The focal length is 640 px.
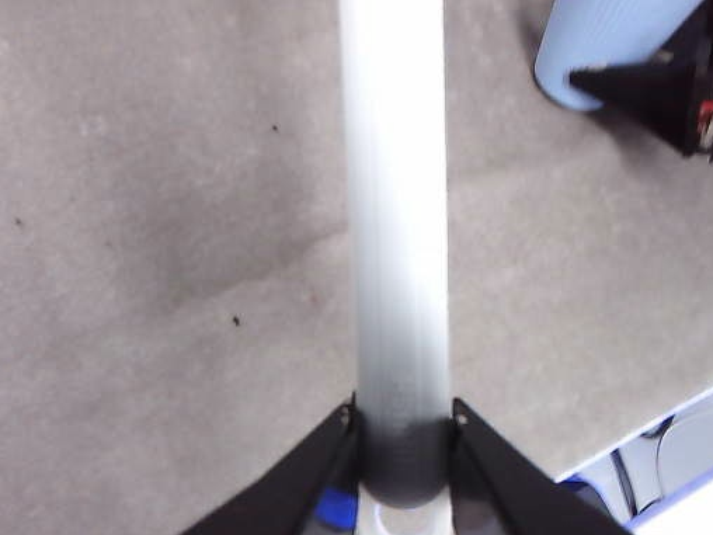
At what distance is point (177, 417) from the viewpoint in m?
0.323

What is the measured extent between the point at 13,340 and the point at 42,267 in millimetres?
40

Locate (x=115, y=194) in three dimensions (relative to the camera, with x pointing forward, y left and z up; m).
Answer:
(0.362, 0.131, 0.040)

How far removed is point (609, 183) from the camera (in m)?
0.407

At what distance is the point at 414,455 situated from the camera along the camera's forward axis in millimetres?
115

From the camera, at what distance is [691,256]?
15.55 inches

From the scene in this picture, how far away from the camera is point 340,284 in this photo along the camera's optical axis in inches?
14.07

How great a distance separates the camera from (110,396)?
0.323 m

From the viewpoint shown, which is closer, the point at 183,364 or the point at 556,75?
the point at 183,364

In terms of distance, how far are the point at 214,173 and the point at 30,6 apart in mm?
153

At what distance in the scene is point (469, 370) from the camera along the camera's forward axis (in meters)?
0.349

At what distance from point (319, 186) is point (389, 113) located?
273mm

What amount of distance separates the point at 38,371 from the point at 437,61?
28.7 centimetres

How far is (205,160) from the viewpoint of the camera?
0.375 metres

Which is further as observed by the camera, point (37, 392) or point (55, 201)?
point (55, 201)

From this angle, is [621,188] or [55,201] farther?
[621,188]

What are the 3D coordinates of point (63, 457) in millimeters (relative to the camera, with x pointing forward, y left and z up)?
(311, 138, -90)

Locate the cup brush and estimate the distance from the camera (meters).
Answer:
(393, 191), 0.109 meters
